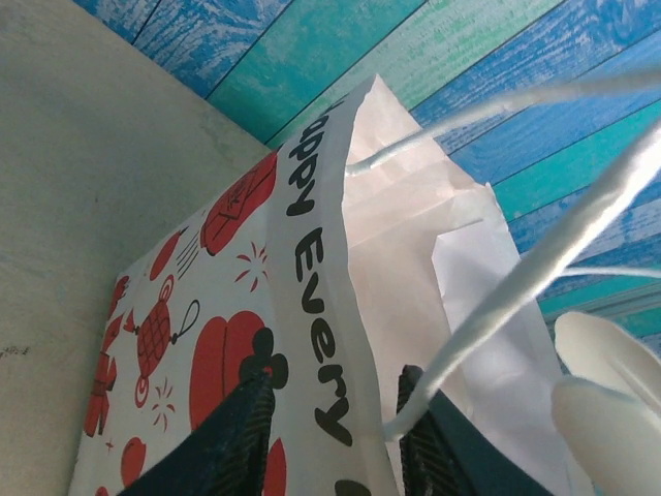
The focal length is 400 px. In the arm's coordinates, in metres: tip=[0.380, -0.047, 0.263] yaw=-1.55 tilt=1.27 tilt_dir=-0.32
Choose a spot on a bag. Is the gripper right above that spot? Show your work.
Bag: pixel (260, 283)
Where the gripper would land: (25, 485)
Gap right in the image ~ 0.005 m
Gap up in the image ~ 0.050 m
Image right, in the arm's axes = (cos(yaw), sin(yaw)) = (cos(-1.55), sin(-1.55)) = (0.021, -1.000)
Image up, in the arm's axes = (-sin(yaw), cos(yaw)) = (1.000, 0.021)
Move = gap right * image right + gap up * image up = 0.005 * (0.021, -1.000) + 0.050 * (1.000, 0.021) = (0.050, -0.004) m
New position = tip + move = (0.380, -0.047) + (0.050, -0.004) = (0.430, -0.051) m
Distance to move = sqrt(0.050**2 + (-0.004)**2) = 0.050 m
Lined up (within 0.02 m)? 0.050 >= 0.02, so no
